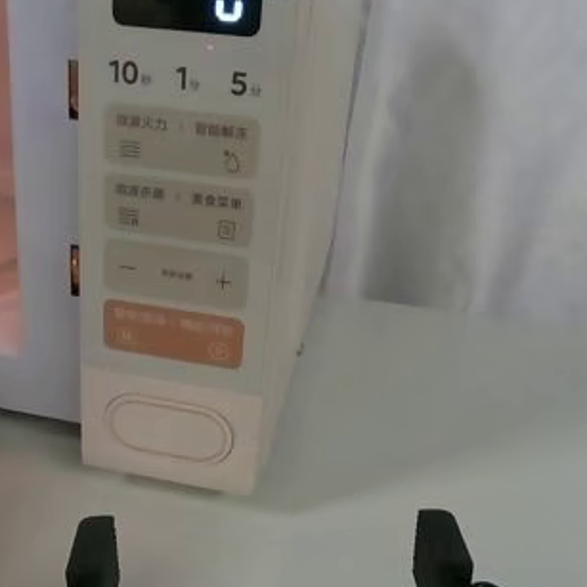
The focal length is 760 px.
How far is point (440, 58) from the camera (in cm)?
57.4
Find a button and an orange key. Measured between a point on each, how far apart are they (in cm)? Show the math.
Button: at (171, 431), depth: about 32.6 cm
Orange key: at (174, 335), depth: about 30.6 cm
Difference in the image plane: about 4.3 cm
Depth difference = 32.6 - 30.6 = 2.0 cm
Distance = sqrt(difference in the image plane^2 + depth difference^2) = sqrt(4.3^2 + 2.0^2) = 4.7 cm
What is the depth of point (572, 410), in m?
0.444
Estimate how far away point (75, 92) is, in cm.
27.6
